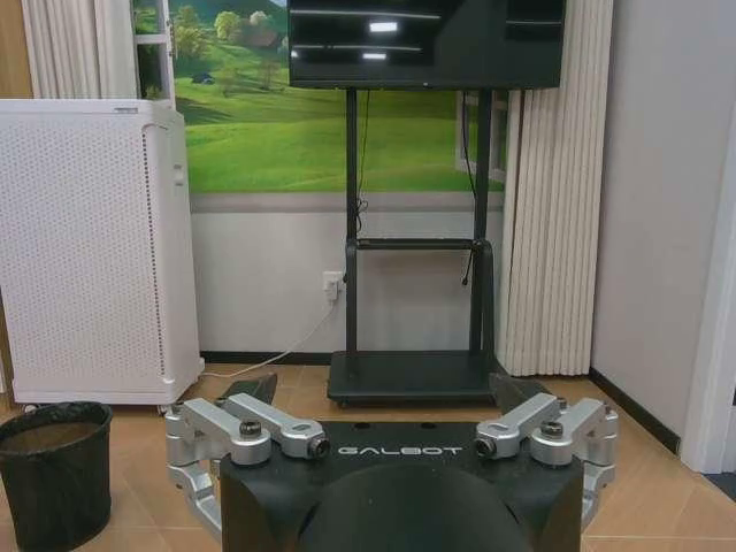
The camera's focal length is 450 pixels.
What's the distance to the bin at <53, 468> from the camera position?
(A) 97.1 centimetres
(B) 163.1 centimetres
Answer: A
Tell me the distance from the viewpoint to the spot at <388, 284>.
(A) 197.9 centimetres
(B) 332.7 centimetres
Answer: A
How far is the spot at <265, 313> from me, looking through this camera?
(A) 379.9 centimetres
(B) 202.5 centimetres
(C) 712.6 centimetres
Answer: B
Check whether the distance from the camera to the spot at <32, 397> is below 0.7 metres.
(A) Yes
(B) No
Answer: B
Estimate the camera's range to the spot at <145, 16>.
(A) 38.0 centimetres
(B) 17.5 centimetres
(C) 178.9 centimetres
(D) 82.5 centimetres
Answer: C
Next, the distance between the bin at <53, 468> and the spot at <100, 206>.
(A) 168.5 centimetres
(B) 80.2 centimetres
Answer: B
